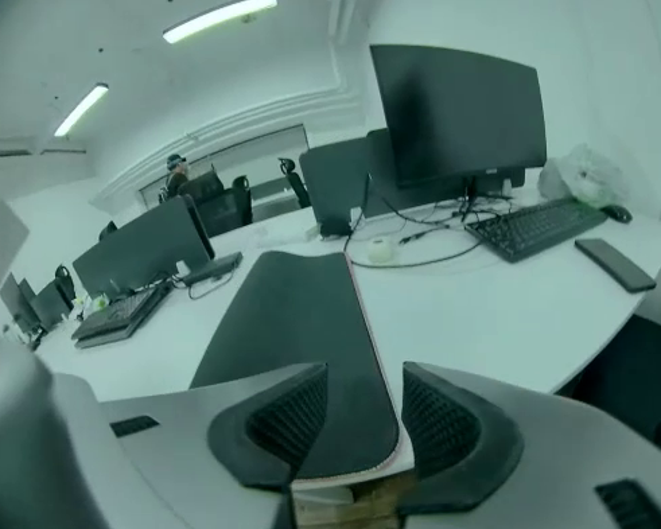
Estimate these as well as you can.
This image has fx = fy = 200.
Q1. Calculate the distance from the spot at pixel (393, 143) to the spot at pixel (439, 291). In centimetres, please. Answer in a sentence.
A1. A straight line from the spot at pixel (393, 143) to the spot at pixel (439, 291) would be 35.5 centimetres long.

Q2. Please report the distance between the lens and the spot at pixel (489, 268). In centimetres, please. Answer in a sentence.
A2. The depth of the spot at pixel (489, 268) is 27.1 centimetres.

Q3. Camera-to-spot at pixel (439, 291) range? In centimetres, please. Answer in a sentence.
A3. The distance from the camera to the spot at pixel (439, 291) comes out to 27.0 centimetres.

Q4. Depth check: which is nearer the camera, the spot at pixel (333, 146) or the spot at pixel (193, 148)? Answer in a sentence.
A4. Between the spot at pixel (333, 146) and the spot at pixel (193, 148), the one more in the foreground is the spot at pixel (333, 146).

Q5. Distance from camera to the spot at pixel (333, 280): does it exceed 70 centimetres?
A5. no

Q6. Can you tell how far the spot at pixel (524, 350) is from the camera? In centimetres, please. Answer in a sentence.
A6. Measured from the camera, the spot at pixel (524, 350) is 14.9 centimetres away.

